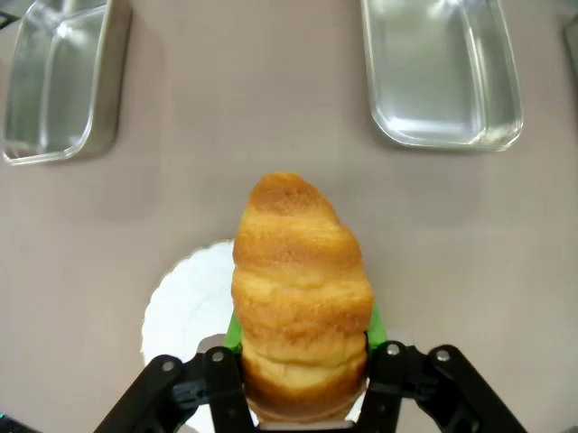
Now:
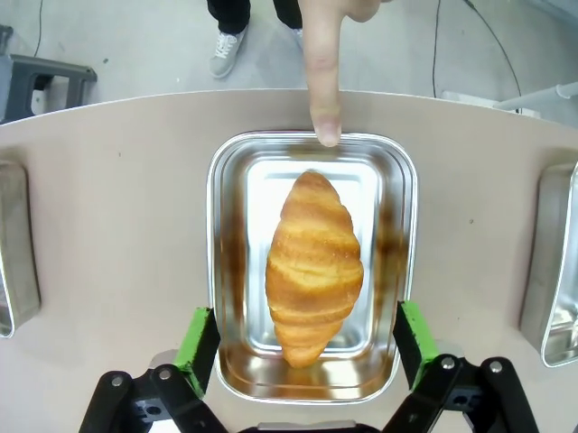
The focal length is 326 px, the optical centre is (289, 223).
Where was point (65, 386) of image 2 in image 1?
[120, 254]
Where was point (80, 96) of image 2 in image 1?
hidden
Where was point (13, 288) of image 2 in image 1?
[100, 93]
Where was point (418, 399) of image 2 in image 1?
on the gripper
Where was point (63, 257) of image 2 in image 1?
[164, 75]
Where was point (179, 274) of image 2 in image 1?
[304, 69]
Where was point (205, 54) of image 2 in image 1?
hidden
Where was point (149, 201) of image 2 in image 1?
[275, 13]
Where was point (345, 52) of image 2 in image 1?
hidden
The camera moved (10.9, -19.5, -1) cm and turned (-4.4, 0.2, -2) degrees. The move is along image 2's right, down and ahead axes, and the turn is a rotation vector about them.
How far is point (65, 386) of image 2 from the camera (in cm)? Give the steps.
Same point in image 1: (120, 254)
Lens distortion: too large to triangulate
Estimated depth: about 29.3 cm
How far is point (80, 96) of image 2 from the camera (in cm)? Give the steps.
Same point in image 1: hidden, so can't triangulate
Estimated depth: about 109.2 cm
